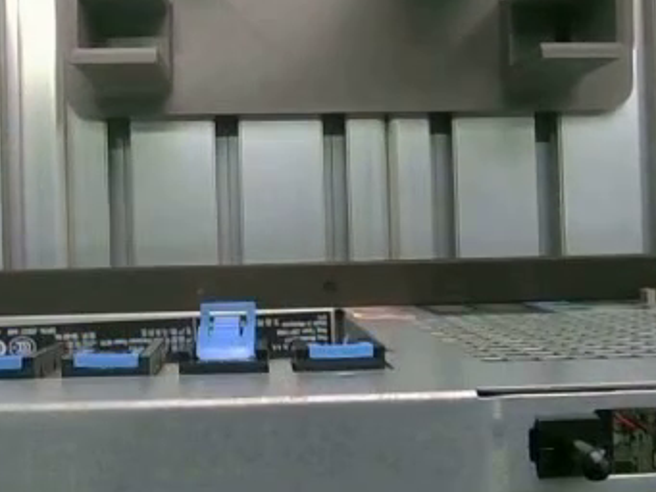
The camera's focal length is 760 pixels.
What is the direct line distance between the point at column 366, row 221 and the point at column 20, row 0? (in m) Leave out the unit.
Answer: 0.15
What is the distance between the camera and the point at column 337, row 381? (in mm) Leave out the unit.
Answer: 121
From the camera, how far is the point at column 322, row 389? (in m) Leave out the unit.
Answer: 0.12
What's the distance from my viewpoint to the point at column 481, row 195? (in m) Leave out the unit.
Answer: 0.29
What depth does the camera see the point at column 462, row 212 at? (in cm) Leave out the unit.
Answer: 29
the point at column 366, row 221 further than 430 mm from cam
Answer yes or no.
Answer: no
